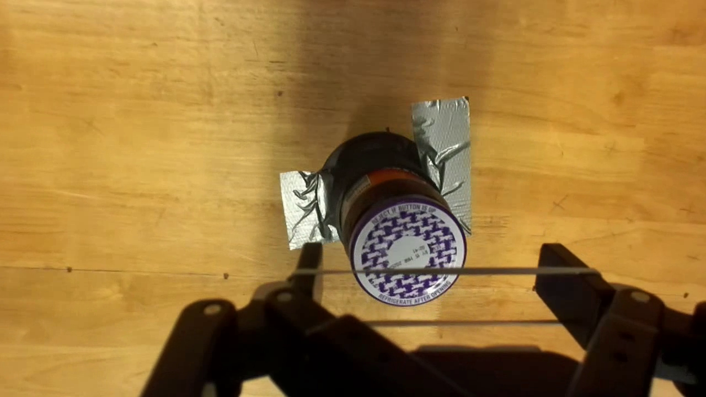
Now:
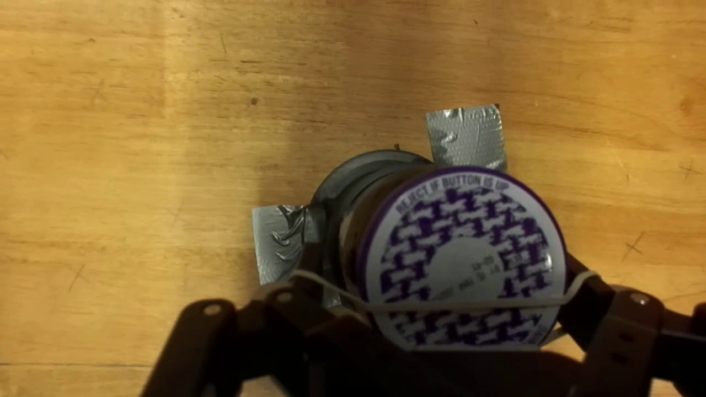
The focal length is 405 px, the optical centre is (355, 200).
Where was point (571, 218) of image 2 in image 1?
[514, 183]
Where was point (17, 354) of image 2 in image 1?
[126, 265]
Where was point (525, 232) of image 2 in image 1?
[443, 234]
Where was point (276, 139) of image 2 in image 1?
[297, 122]
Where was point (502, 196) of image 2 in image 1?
[431, 215]
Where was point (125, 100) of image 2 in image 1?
[183, 91]
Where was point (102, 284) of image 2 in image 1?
[178, 222]
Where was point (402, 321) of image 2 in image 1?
[372, 277]
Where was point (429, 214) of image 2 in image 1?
[390, 224]
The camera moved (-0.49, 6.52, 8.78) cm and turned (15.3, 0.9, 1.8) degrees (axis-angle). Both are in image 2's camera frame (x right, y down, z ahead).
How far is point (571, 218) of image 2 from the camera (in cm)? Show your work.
Match in image 1: (514, 183)
Lens distortion: small
Corrected for the turn = (514, 183) rotated by (-15.3, -0.9, -1.8) degrees = (511, 287)
Shift in y = 287 - 218 = 69 px
Pixels from centre = 287 - 200 = 87 px
Depth = (focal length × move down - pixels from centre × move ahead) / shift = (405 × 6.52 - 87 × 8.78) / 69 = (2640.6 - 763.86) / 69 = 1876.74 / 69 = 27.2 cm
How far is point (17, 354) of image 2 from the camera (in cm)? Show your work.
Match in image 1: (126, 265)
Lens distortion: small
Corrected for the turn = (126, 265) rotated by (-15.3, -0.9, -1.8) degrees = (101, 393)
Shift in x = 101 - 17 = 84 px
Pixels from centre = 101 - 355 = -254 px
Depth = (focal length × move right - pixels from centre × move ahead) / shift = (405 × (-0.49) - (-254) × 8.78) / 84 = (-198.45 - (-2230.12)) / 84 = 2031.67 / 84 = 24.2 cm
